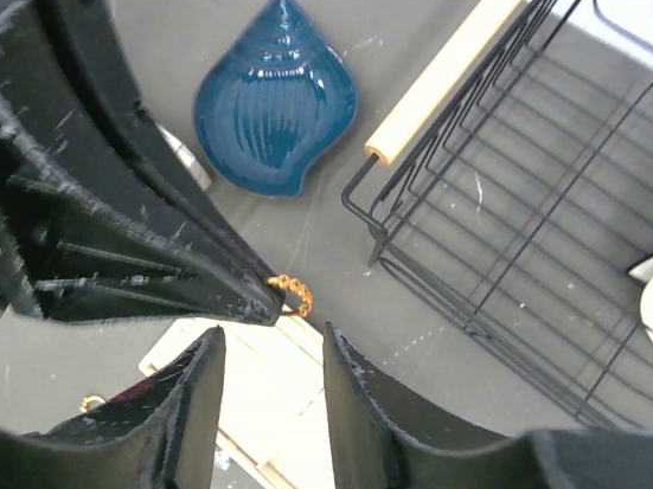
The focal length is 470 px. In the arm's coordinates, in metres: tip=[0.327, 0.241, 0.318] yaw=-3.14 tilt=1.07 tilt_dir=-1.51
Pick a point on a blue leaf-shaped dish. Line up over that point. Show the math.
Blue leaf-shaped dish: at (276, 101)
Spot straight below the gripper: (307, 355)
Gap right in the image ≈ -0.031 m
Gap up in the image ≈ 0.255 m
Image right, in the arm's axes = (cos(yaw), sin(yaw)) = (cos(-3.14), sin(-3.14)) = (-1.000, -0.002)
Image up, in the arm's axes = (-sin(yaw), cos(yaw)) = (0.002, -1.000)
Move = gap right · image right + gap up · image up = -0.031 · (-1.000, -0.002) + 0.255 · (0.002, -1.000) = (0.032, -0.255) m
Goal = tip + move = (0.327, 0.241) + (0.032, -0.255) = (0.359, -0.014) m
Distance to move = √(0.032² + (-0.255)²) = 0.257 m
Lined up before the move (within 0.02 m)? 0.257 ≥ 0.02, so no
